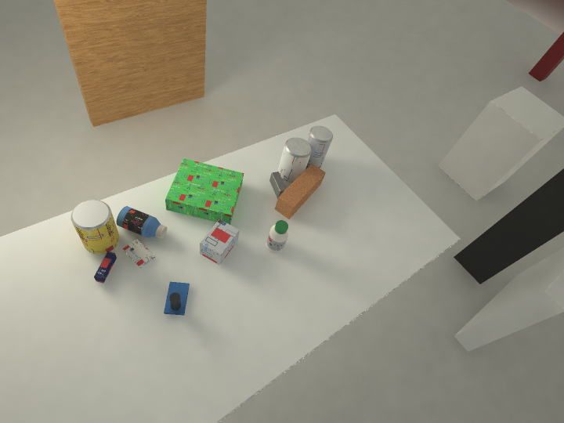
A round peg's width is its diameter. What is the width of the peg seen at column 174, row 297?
2.1cm
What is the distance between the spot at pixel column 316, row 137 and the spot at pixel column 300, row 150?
6.5cm
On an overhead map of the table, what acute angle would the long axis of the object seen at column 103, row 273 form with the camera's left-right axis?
79°
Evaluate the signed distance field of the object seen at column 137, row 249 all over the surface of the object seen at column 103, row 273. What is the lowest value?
2.1cm
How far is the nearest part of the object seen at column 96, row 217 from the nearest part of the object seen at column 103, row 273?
0.9cm
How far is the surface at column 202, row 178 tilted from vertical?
90°
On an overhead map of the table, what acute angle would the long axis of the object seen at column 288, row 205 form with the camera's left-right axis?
55°
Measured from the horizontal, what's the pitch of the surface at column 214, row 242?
0°
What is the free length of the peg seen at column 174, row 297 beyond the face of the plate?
4.7cm
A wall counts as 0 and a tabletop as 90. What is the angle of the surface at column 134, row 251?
90°
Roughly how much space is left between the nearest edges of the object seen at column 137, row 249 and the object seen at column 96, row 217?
1.6cm
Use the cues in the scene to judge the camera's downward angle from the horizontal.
53°
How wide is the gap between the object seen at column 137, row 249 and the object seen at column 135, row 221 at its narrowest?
1.0cm
